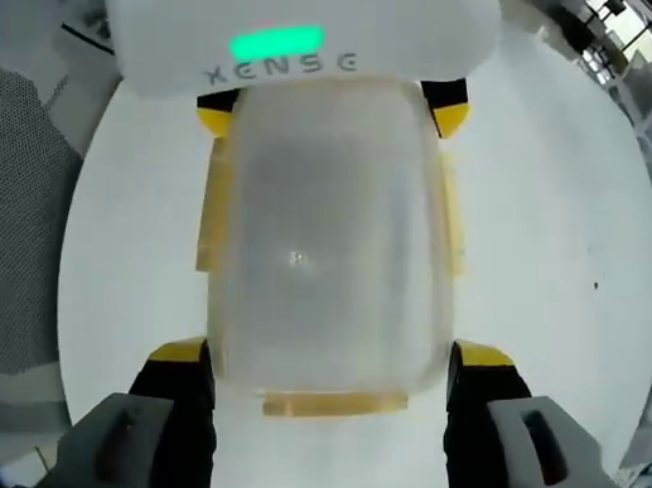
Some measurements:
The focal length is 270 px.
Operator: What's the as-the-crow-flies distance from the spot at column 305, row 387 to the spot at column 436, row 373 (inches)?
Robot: Approx. 2.2 in
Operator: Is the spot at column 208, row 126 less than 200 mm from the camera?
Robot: Yes
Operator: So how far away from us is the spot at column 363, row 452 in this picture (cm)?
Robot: Approx. 15.6 cm
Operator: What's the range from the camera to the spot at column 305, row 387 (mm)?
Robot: Approx. 96 mm
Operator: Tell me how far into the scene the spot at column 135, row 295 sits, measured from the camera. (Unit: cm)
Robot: Approx. 16.1 cm
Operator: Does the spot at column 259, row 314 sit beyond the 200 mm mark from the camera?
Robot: No
